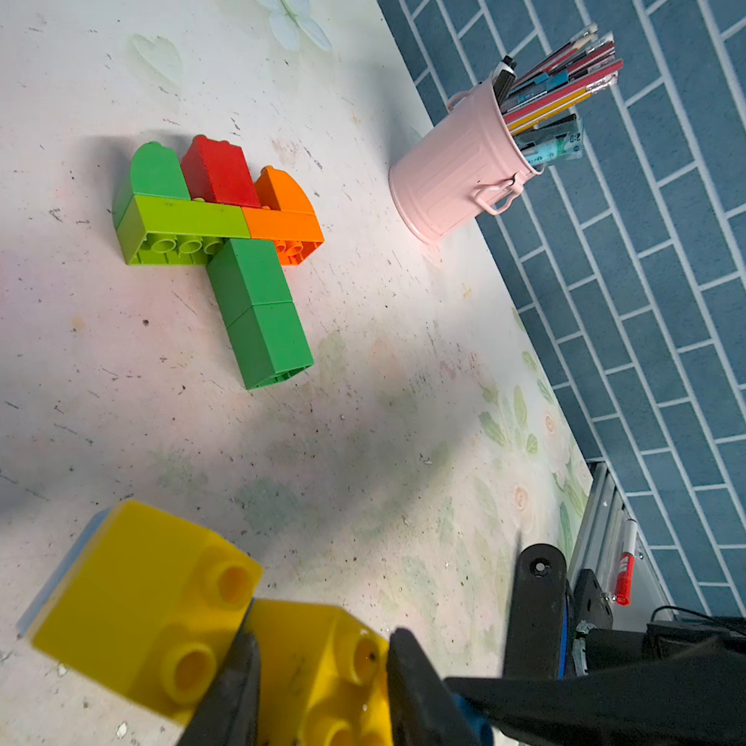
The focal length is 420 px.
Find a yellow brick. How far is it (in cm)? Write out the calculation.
Location: (140, 615)
Endpoints: (72, 562), (228, 646)
Apparent size = √((228 - 72)² + (646 - 562)²) = 177 px
Actual size ≈ 3.4 cm
Distance = focal length · actual size / apparent size = 420 · 3.4 / 177 = 8.1 cm
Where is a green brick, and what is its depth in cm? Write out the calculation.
Location: (269, 340)
Endpoints: (235, 353), (303, 331)
Apparent size = √((303 - 235)² + (353 - 331)²) = 71 px
Actual size ≈ 4.3 cm
Distance = focal length · actual size / apparent size = 420 · 4.3 / 71 = 25.4 cm
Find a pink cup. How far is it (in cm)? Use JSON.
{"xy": [464, 166], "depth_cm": 38.4}
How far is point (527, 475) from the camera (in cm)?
47.8
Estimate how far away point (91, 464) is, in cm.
19.4
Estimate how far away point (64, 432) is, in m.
0.190
